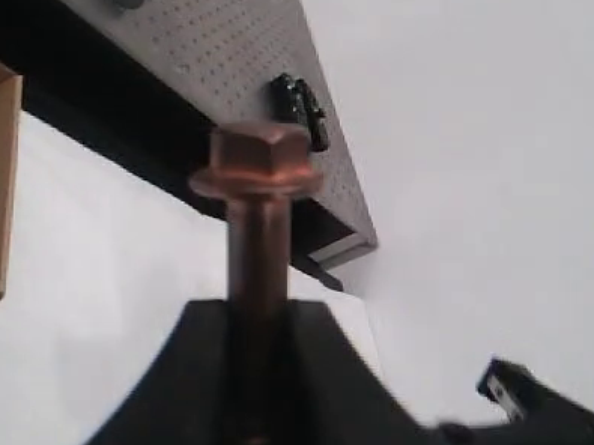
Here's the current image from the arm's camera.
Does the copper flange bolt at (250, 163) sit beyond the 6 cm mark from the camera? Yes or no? yes
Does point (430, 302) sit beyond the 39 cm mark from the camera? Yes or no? yes
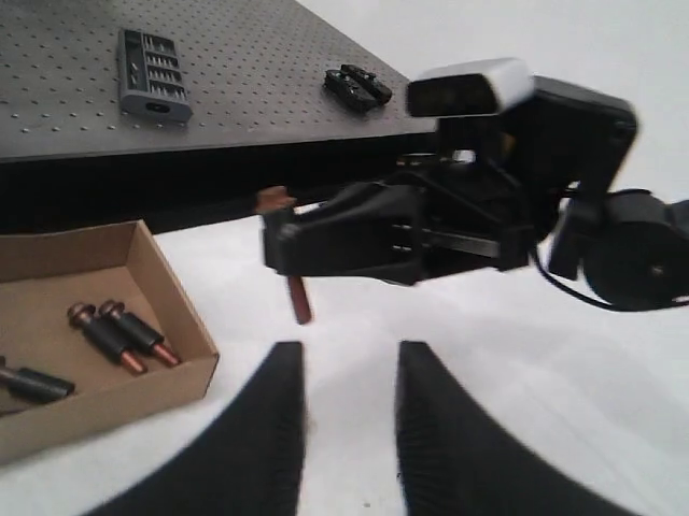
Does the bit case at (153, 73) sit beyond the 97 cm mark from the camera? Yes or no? no
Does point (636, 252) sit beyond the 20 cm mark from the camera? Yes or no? yes
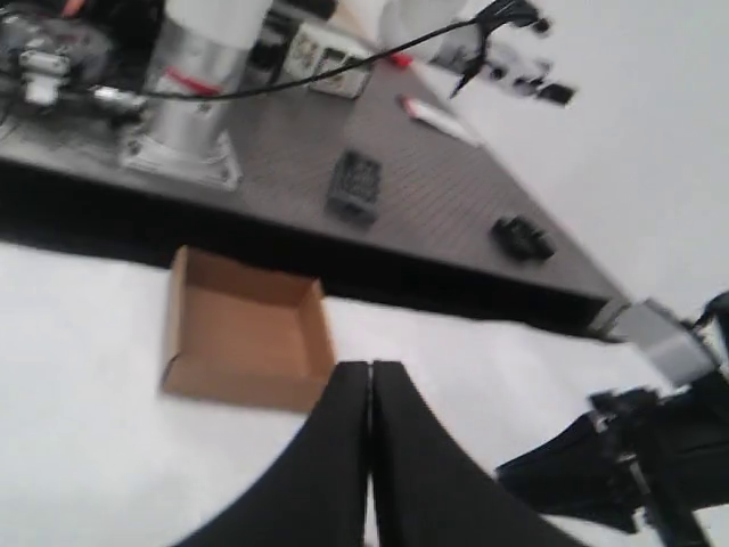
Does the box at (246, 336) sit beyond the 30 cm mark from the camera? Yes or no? yes
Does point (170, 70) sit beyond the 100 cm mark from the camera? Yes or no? no
